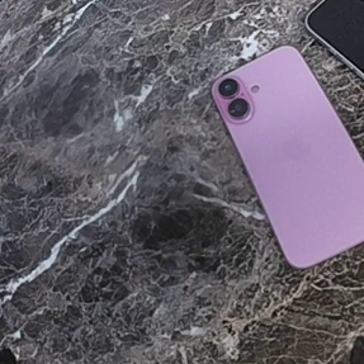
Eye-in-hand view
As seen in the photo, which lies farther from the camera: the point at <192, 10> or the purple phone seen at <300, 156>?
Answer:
point at <192, 10>
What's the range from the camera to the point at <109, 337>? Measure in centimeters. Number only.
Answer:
29.2
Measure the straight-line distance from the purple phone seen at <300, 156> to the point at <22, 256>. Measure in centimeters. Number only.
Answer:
22.9
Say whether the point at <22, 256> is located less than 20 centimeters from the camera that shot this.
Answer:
no
